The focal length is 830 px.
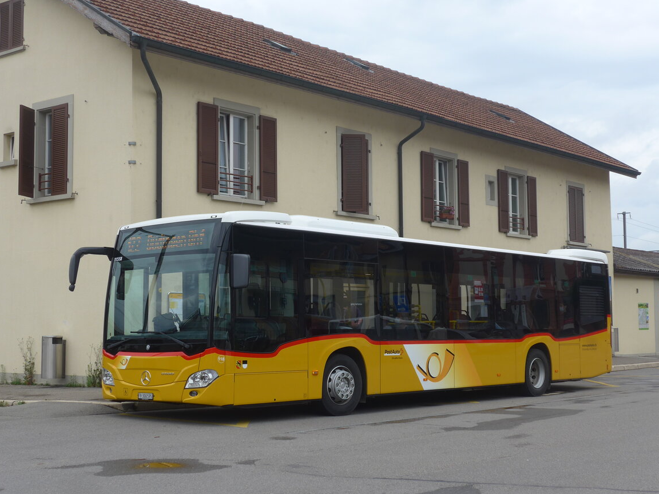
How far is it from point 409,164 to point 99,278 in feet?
29.9

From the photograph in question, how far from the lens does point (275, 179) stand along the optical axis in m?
18.0

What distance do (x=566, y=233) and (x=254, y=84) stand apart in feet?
44.6

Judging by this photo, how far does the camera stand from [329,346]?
38.3 feet

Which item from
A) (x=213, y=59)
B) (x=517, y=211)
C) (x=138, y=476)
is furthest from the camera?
(x=517, y=211)

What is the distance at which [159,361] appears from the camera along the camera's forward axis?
10.6 meters

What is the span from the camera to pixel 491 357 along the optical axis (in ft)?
48.2

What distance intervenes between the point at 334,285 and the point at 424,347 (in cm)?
227

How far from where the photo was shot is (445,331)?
13.7 metres

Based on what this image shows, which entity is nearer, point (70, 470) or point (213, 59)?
point (70, 470)

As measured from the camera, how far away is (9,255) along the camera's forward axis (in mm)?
17790

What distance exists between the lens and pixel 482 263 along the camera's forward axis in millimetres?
14637

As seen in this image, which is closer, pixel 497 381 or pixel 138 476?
pixel 138 476

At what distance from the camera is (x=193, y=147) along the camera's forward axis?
16.6 m

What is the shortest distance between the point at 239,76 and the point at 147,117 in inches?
104

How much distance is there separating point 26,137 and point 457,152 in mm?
11605

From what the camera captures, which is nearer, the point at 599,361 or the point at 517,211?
the point at 599,361

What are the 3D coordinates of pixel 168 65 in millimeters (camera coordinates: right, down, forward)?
(-3160, -3564, 16351)

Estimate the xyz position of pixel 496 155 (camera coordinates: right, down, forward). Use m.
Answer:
(4.97, -2.72, 24.71)

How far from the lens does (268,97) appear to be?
59.7 ft

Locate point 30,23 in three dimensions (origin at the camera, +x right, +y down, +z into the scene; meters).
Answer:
(-6.46, -4.82, 17.97)

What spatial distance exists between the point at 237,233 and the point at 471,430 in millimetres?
3816

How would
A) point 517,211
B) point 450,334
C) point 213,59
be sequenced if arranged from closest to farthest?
point 450,334
point 213,59
point 517,211
